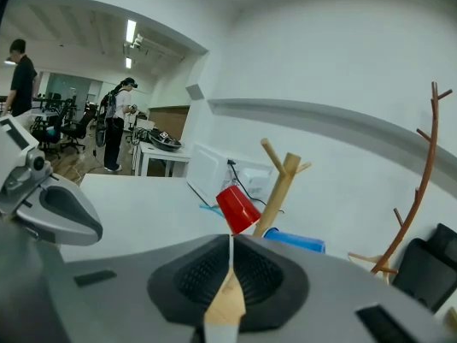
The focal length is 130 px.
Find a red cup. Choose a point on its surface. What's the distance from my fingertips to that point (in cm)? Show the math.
Where the fingertips would meet: pixel (223, 230), depth ≈ 10.7 cm
Red cup: pixel (237, 208), depth ≈ 21.4 cm
Ahead = object depth - fingertip depth = 21.4 - 10.7 = 10.7 cm
Right of the fingertips ≈ 1.6 cm
Down from the fingertips ≈ 1.2 cm
Straight-line distance = √(ahead² + right² + down²) = √(10.7² + 1.6² + 1.2²) = 10.9 cm
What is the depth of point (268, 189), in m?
1.008
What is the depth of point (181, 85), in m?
2.426
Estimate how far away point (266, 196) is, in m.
0.961
